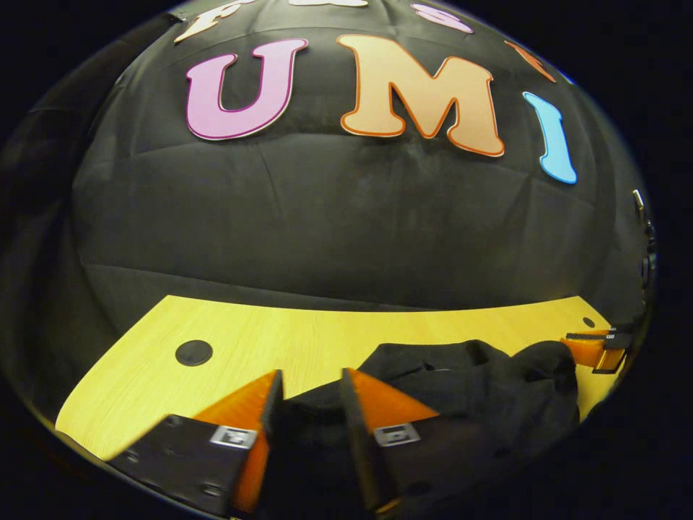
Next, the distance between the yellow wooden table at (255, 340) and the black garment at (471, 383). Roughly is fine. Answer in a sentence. From the yellow wooden table at (255, 340) to the black garment at (471, 383) it is 27 centimeters.
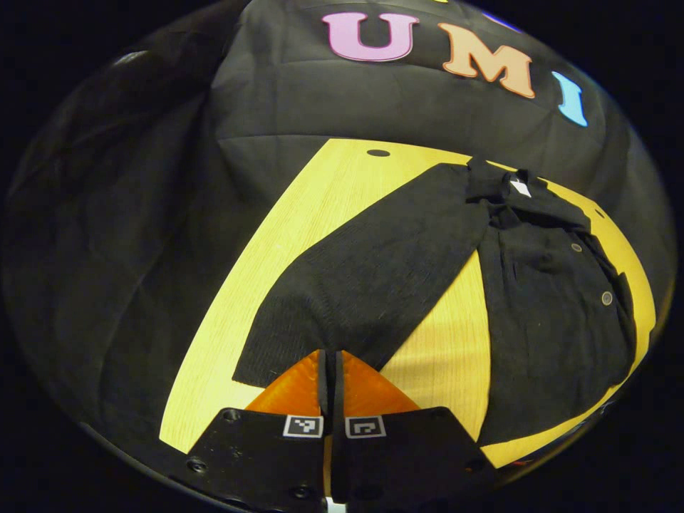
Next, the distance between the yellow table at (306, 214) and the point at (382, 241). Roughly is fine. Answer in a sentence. From the yellow table at (306, 214) to the point at (382, 241) it is 10 centimeters.
